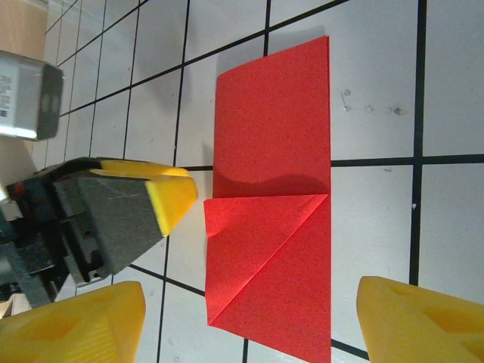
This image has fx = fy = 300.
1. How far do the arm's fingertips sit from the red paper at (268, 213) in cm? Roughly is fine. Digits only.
11
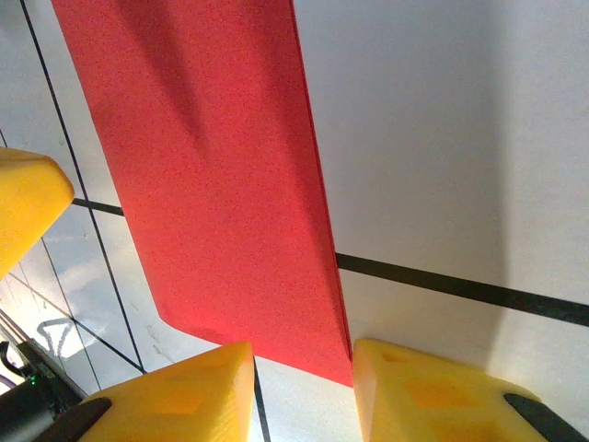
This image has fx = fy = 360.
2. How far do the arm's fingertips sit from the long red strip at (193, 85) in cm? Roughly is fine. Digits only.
8
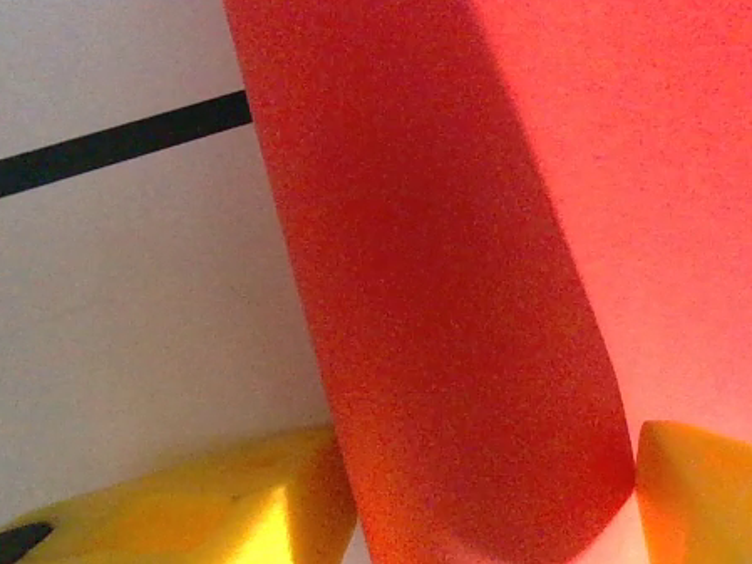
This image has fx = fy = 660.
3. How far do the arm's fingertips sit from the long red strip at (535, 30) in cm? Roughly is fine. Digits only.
6
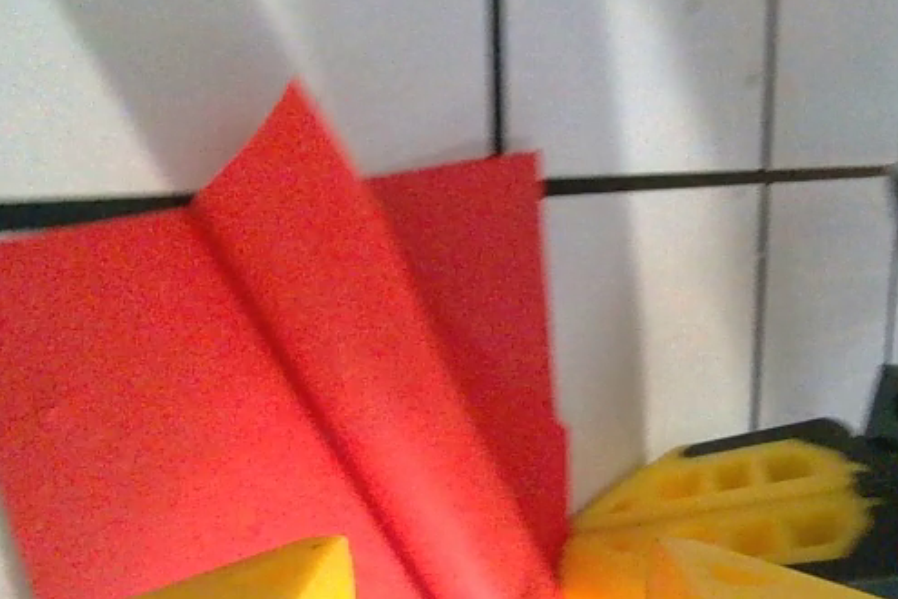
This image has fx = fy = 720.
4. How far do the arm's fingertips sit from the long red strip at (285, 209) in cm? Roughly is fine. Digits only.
6
